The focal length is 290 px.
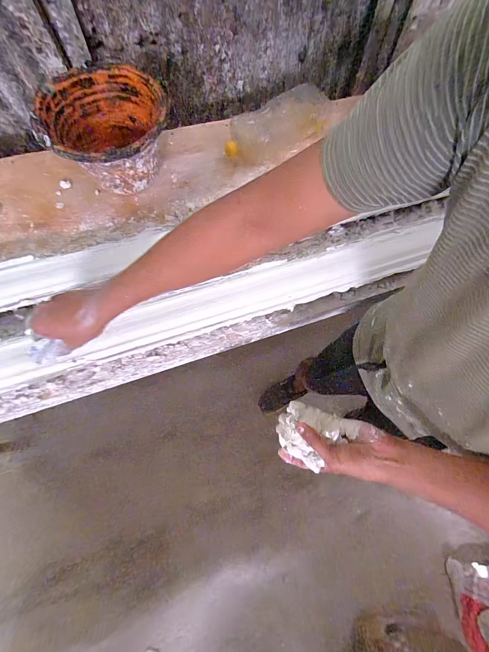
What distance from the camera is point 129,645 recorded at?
1.125 meters

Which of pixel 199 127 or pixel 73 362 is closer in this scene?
pixel 73 362

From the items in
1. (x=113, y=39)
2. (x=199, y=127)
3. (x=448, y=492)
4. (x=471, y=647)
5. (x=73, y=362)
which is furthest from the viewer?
(x=471, y=647)

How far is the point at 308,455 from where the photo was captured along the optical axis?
42.9 centimetres

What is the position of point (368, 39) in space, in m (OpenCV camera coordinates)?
(0.452, -1.041, 0.991)

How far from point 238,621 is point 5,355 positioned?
129.4 cm

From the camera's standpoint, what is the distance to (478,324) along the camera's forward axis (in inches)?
9.52

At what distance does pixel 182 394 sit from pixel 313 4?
1586mm

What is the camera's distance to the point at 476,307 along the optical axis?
234 millimetres

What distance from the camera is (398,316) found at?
0.387 metres

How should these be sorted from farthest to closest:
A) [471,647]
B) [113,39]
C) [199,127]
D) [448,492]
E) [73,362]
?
[471,647]
[113,39]
[199,127]
[73,362]
[448,492]

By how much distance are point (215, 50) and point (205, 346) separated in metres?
1.085

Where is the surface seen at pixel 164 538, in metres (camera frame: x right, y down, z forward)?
(-0.317, 0.838, 1.241)

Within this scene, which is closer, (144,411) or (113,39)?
(113,39)

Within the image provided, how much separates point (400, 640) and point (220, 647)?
637mm

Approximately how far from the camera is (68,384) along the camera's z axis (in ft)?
1.872

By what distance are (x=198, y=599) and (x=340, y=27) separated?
2215 millimetres

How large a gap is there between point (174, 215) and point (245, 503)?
1.208 metres

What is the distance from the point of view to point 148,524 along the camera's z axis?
1.238 m

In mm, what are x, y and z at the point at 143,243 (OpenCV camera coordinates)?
(-207, -172, 607)

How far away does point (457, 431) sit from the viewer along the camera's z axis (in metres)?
0.354

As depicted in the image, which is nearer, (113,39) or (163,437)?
(113,39)

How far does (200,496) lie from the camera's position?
4.298ft
